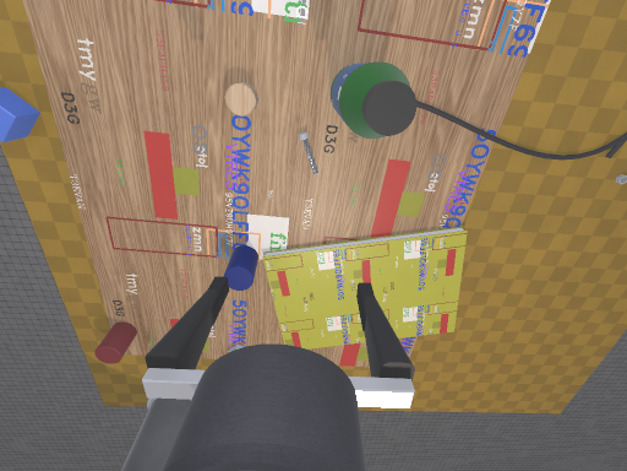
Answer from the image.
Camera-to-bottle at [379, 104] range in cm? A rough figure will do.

The bottle at [379, 104] appears at a camera distance of 18 cm.

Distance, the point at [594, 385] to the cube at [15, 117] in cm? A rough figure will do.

From the point at [594, 385] to the cube at [15, 117] it is 298 cm.

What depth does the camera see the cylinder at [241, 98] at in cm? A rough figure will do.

From the viewpoint of this photo, the cylinder at [241, 98] is 28 cm away.

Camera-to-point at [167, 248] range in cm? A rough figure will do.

From where the picture was taken, the point at [167, 248] is about 37 cm away.

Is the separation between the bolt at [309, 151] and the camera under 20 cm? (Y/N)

N

